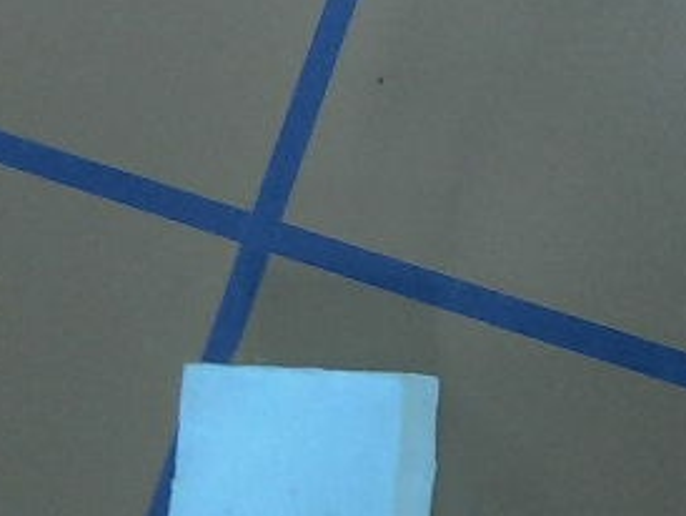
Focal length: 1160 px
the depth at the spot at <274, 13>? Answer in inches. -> 14.6 in
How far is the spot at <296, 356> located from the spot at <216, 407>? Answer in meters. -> 0.068 m
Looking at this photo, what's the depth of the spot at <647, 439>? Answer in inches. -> 13.1 in
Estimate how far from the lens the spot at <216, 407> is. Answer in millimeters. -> 294 mm
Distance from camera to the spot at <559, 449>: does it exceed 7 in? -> yep
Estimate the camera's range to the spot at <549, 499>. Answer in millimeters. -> 338 mm
